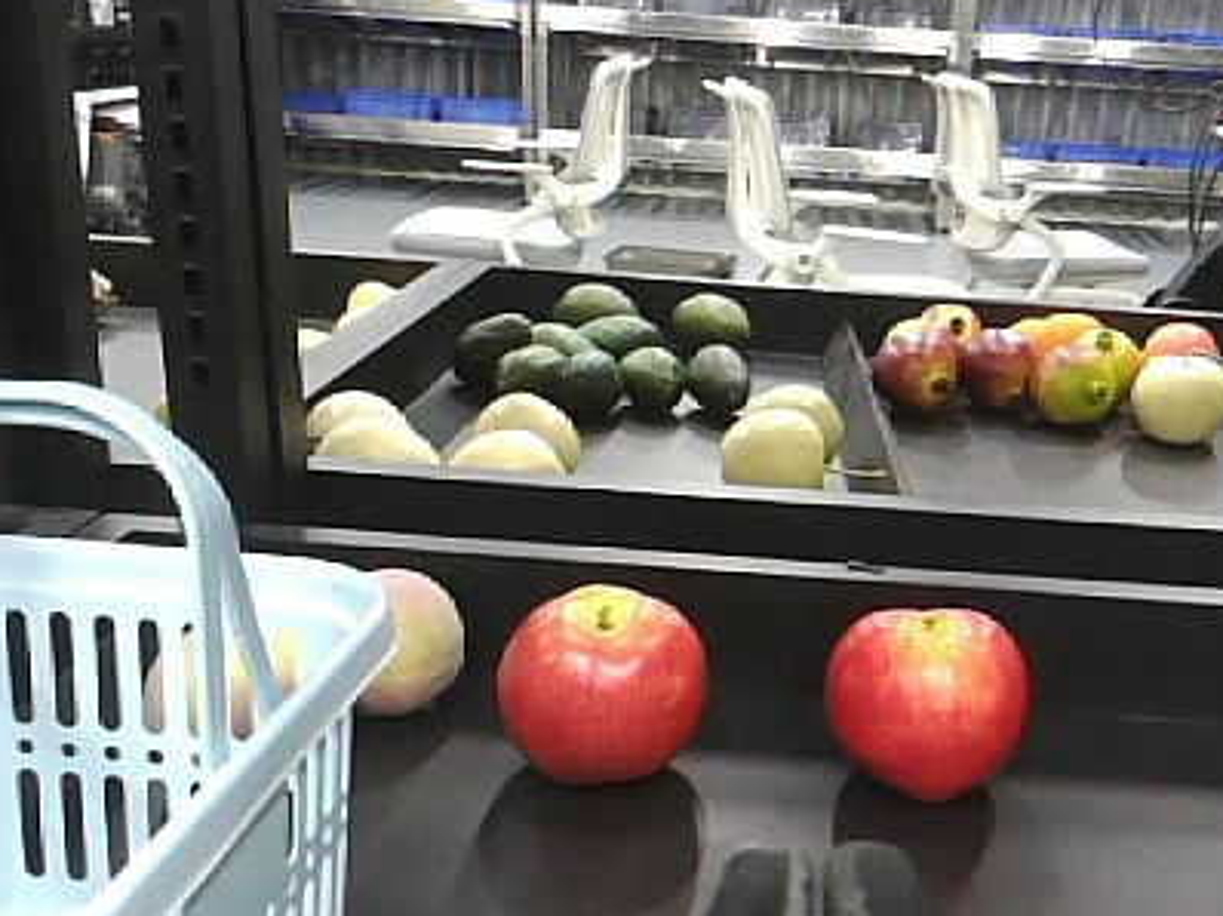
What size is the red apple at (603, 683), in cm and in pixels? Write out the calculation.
Physical size ~ 9.7 cm
Opposite edges: (496, 683), (705, 683)
Size in pixels = 705 - 496 = 209 px
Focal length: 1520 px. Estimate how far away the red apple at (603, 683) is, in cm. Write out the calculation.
Distance = focal length * physical size / size in pixels = 1520 * 9.7 / 209 = 70.5 cm
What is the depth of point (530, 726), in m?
0.700
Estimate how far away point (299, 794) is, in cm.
48.9
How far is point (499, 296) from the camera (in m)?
1.559
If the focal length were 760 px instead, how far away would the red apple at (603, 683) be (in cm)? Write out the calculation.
Distance = focal length * physical size / size in pixels = 760 * 9.7 / 209 = 35.3 cm
